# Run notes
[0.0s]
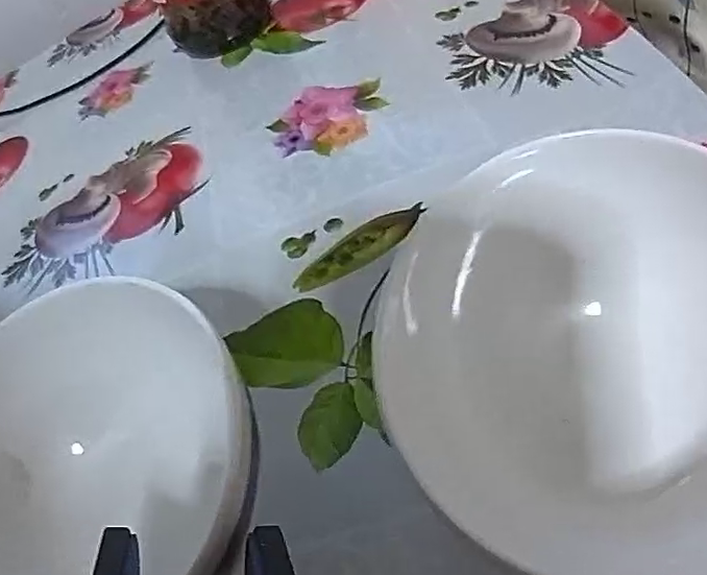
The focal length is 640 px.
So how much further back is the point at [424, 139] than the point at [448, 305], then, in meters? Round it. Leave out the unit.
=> 0.12
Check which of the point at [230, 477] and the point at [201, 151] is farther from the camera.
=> point at [201, 151]
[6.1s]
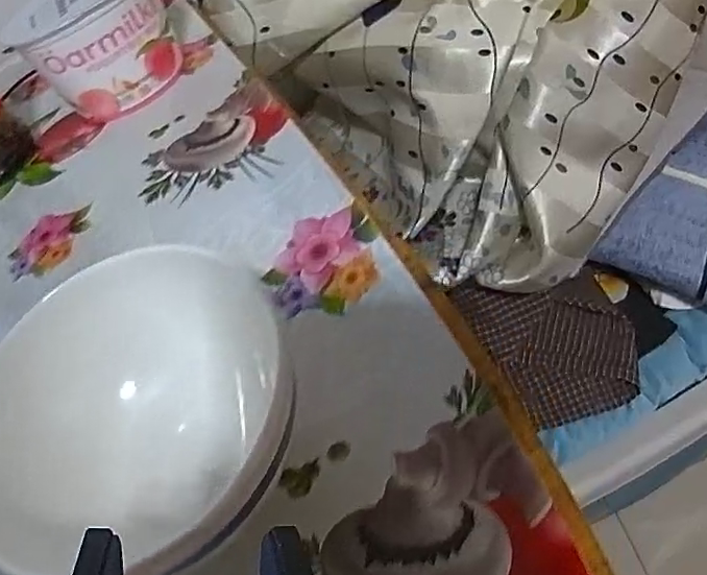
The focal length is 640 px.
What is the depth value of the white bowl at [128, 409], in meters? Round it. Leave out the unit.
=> 0.19
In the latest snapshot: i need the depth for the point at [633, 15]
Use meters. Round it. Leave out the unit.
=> 0.34
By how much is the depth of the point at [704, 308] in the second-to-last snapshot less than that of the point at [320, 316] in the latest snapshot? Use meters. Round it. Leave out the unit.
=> 0.09
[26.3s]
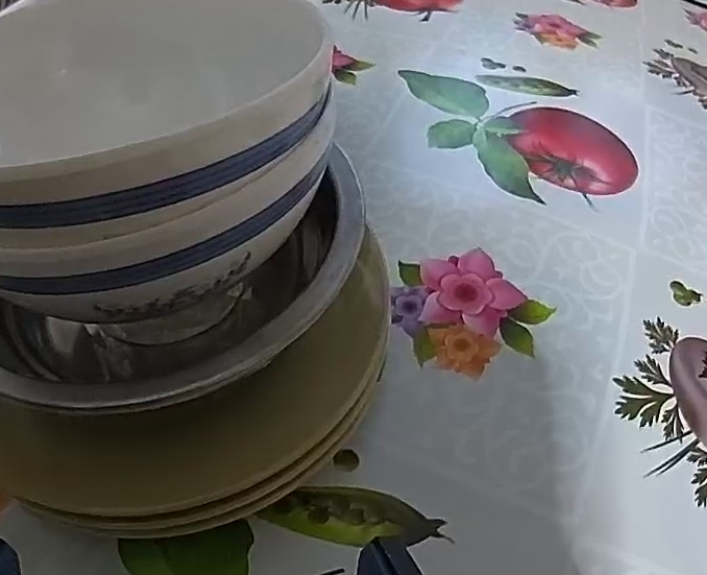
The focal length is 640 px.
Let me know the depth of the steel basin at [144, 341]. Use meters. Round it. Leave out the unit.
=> 0.16
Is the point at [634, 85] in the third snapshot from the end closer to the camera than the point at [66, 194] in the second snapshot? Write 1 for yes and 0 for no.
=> 1
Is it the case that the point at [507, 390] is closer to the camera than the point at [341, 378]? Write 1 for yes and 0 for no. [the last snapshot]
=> 0
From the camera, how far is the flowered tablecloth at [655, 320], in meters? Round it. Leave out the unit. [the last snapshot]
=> 0.23
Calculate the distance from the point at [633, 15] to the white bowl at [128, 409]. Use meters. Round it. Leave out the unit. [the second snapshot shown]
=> 0.36
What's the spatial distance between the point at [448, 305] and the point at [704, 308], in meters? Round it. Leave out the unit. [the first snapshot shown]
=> 0.07
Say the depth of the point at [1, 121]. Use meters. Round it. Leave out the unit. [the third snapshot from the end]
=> 0.44
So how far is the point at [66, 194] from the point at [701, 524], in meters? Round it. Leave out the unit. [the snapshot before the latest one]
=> 0.86
